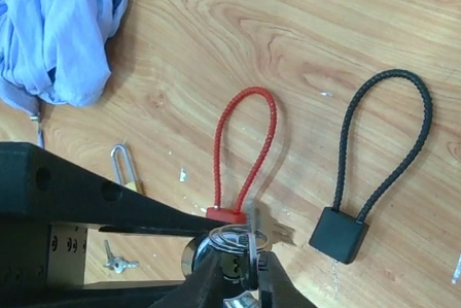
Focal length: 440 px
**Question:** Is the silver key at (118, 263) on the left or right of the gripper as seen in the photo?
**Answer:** Left, no doubt.

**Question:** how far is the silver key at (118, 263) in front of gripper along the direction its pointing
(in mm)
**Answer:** It's 175 mm.

